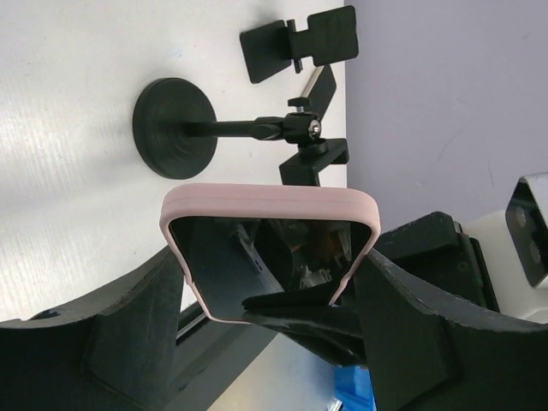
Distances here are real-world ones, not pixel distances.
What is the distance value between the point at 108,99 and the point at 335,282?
0.925 ft

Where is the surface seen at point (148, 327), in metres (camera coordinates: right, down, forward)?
(-0.039, 0.035, 0.101)

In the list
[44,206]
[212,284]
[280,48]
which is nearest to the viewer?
[212,284]

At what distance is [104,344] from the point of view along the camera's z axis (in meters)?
0.076

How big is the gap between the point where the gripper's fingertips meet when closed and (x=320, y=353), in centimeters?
10.9

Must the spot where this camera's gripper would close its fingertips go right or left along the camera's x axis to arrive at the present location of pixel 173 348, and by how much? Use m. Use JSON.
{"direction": "left", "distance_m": 0.036}

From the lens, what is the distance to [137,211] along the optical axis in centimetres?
35.4

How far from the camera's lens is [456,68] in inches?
27.19

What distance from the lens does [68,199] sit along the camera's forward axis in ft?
0.966

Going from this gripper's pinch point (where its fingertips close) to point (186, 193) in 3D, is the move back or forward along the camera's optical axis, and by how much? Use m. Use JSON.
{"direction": "back", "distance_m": 0.044}

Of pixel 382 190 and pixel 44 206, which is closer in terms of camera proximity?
pixel 44 206

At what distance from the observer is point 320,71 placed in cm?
63.8

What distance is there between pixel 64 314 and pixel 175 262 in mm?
56

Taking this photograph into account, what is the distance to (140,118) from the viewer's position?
1.100 ft

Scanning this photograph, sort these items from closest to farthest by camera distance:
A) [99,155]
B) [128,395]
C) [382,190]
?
[128,395]
[99,155]
[382,190]

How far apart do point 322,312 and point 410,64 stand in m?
0.723

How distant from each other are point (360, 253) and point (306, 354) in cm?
69.3

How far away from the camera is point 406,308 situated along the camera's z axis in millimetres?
90

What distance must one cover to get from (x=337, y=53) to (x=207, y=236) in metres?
0.445

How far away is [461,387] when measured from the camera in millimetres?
66

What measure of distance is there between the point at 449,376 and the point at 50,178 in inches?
12.41

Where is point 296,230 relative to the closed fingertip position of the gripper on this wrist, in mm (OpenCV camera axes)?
(9, -10, -36)

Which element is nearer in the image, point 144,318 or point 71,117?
point 144,318

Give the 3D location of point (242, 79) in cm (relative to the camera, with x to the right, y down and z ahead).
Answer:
(-4.7, -18.4, 46.9)

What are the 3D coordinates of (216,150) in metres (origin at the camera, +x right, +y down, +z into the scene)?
(-0.079, -0.080, 0.441)

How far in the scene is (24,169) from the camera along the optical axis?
0.264 meters

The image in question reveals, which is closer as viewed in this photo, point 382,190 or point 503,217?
point 503,217
